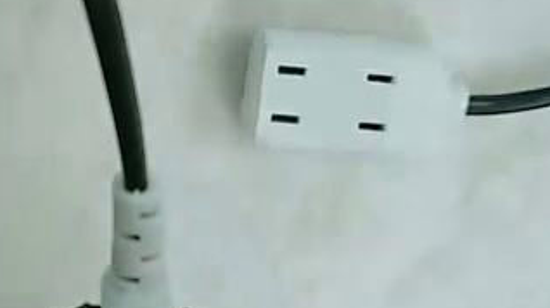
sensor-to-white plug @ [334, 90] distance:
7.6 in
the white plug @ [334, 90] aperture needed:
1.1 in
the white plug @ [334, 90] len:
2.2 in
